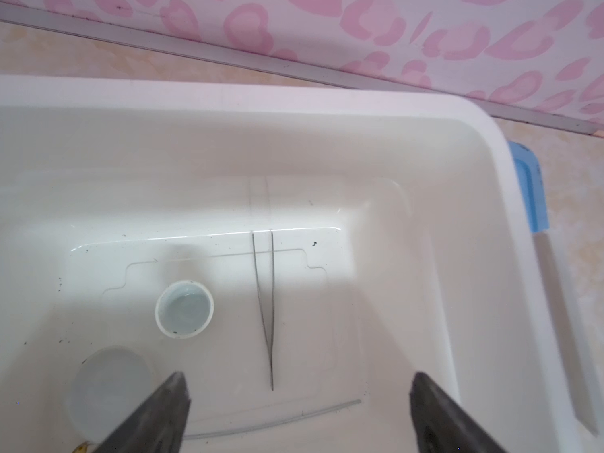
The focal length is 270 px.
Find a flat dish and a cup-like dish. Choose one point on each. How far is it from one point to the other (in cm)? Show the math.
Flat dish: pixel (108, 381), depth ≈ 21.5 cm
Cup-like dish: pixel (184, 309), depth ≈ 23.7 cm
Offset across the image ≈ 7.1 cm
Depth offset = 23.7 - 21.5 = 2.2 cm
Distance = sqrt(offset across the image^2 + depth offset^2) = sqrt(7.1^2 + 2.2^2) = 7.4 cm
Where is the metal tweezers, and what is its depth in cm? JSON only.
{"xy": [272, 311], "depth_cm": 27.0}
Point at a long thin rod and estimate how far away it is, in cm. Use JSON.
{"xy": [273, 423], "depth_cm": 25.3}
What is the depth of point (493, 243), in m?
0.15
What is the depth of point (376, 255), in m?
0.26
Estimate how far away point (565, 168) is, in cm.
39.1
